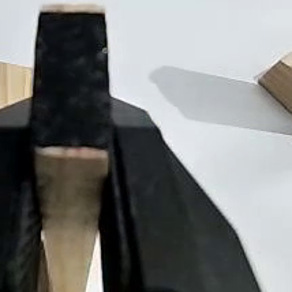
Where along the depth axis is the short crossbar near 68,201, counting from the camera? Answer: 7.4 cm
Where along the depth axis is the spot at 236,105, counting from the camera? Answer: 31.0 cm
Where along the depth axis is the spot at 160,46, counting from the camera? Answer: 31.5 cm
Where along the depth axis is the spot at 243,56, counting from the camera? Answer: 34.2 cm
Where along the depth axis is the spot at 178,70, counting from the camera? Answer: 30.8 cm
